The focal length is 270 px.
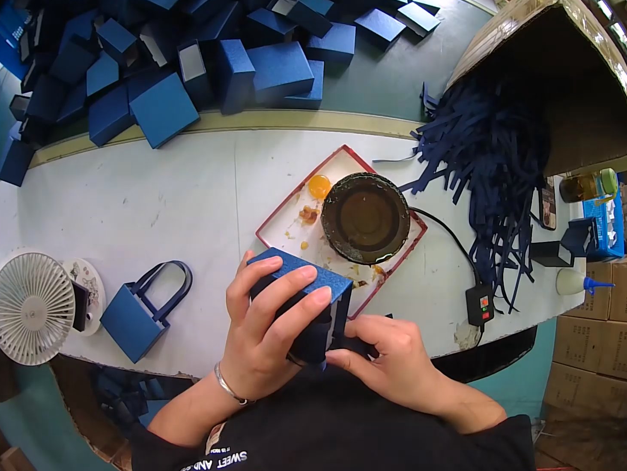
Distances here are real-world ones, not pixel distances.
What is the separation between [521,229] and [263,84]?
22.73 inches

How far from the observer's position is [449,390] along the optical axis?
0.707ft

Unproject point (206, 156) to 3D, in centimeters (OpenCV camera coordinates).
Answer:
(-17.0, -12.4, 38.0)

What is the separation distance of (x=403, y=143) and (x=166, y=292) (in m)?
0.46

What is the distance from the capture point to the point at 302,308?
0.18 metres

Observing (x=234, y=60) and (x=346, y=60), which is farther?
(x=346, y=60)

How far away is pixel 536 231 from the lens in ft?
1.53

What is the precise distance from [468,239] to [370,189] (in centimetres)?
24.7

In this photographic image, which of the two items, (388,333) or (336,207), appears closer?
(388,333)

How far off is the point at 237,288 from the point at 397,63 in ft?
1.75

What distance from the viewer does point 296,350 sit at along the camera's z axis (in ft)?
0.80

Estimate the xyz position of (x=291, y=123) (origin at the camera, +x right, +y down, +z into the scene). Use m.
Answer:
(-0.037, -0.180, 0.401)

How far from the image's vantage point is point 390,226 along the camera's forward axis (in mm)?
330

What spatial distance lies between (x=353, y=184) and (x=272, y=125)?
0.583 ft

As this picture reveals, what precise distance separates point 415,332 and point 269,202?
269 mm

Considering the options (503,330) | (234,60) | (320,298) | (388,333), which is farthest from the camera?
(503,330)

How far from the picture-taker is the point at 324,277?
0.22m

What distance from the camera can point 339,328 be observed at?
24.5 centimetres

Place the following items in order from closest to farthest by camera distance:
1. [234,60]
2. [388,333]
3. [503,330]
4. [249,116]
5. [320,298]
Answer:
1. [320,298]
2. [388,333]
3. [234,60]
4. [249,116]
5. [503,330]

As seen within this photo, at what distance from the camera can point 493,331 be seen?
0.43 m

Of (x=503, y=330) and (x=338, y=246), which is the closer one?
(x=338, y=246)

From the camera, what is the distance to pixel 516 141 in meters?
0.40

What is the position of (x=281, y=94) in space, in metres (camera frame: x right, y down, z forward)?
(-0.053, -0.217, 0.363)
